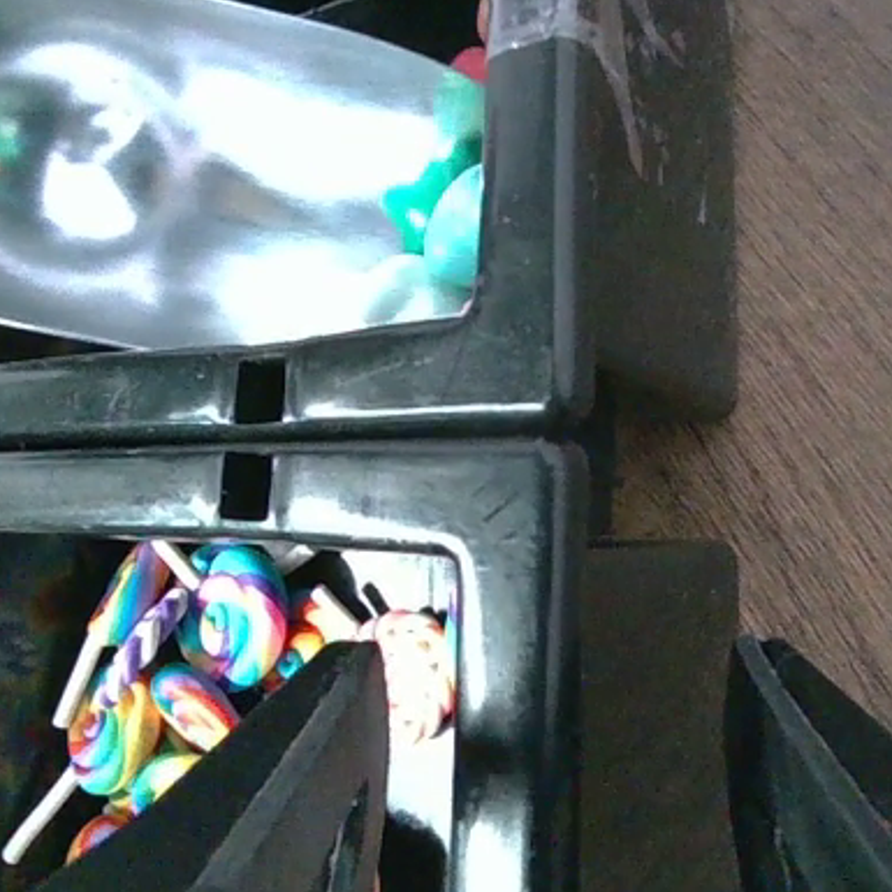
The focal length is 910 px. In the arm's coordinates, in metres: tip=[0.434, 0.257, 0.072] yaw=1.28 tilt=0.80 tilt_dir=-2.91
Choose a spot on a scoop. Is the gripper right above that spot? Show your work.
Scoop: at (105, 158)
Where the gripper would land: (555, 692)
Offset right in the image: about -0.085 m
Offset up in the image: about 0.080 m
Image right, in the arm's axes = (cos(yaw), sin(yaw)) = (cos(1.28), sin(1.28)) = (0.287, 0.958)
Image up, in the arm's axes = (-sin(yaw), cos(yaw)) = (-0.958, 0.287)
Move = offset right * image right + offset up * image up = -0.085 * (0.287, 0.958) + 0.080 * (-0.958, 0.287) = (-0.101, -0.058) m
Target = tip + move = (0.434, 0.257) + (-0.101, -0.058) = (0.333, 0.199) m
Length of the move = sqrt((-0.101)^2 + (-0.058)^2) = 0.116 m
Lined up (within 0.02 m)? 0.116 >= 0.02, so no
